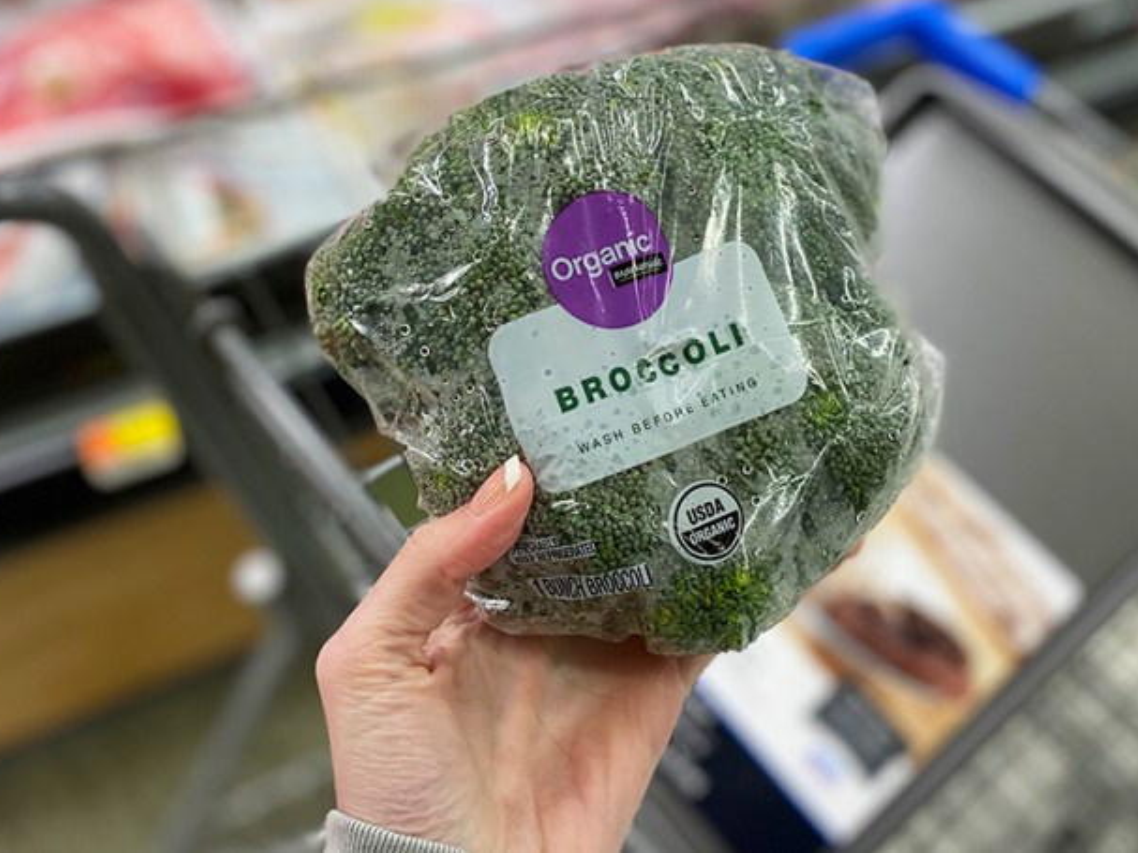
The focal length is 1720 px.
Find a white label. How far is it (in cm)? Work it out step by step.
Pixel: (647, 372)
Opposite edges: (514, 420), (786, 325)
Span in the image = √((786 - 514)² + (420 - 325)²) = 288 px
Actual span ≈ 7.8 cm
Depth = focal length · actual span / span in the image = 1720 · 7.8 / 288 = 46.6 cm
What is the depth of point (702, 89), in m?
0.489
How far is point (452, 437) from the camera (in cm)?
47.1
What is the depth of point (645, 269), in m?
0.468
